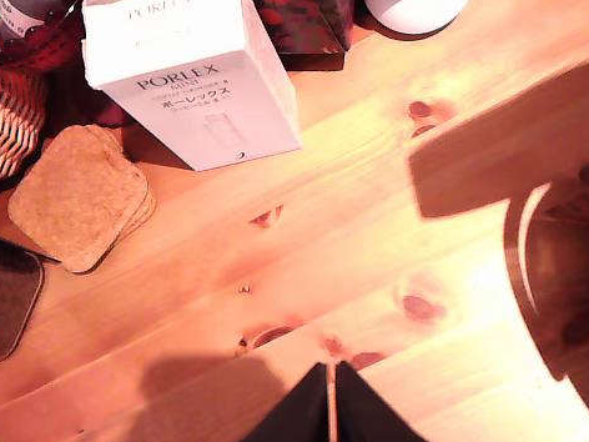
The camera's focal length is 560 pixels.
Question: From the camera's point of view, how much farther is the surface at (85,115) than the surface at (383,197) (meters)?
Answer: 0.074

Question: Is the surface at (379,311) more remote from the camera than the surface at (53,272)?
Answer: No.

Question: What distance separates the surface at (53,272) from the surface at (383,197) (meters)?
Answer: 0.259

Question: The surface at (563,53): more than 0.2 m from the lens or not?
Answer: Yes.

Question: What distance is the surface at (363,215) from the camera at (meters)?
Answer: 0.400

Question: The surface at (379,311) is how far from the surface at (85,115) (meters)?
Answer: 0.289

